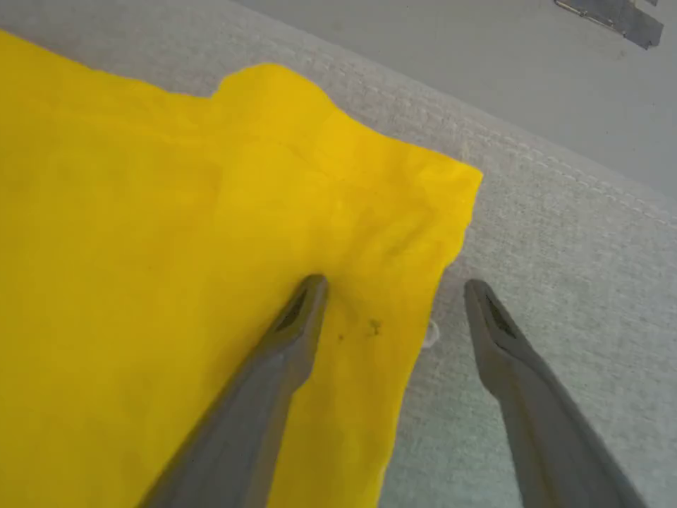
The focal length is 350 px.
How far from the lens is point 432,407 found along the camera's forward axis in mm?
115

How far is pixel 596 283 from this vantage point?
0.116 metres

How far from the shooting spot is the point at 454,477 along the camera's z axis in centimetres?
11.5

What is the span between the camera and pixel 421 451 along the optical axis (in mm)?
116

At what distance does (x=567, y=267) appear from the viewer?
0.377ft

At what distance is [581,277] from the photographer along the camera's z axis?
11.6 centimetres
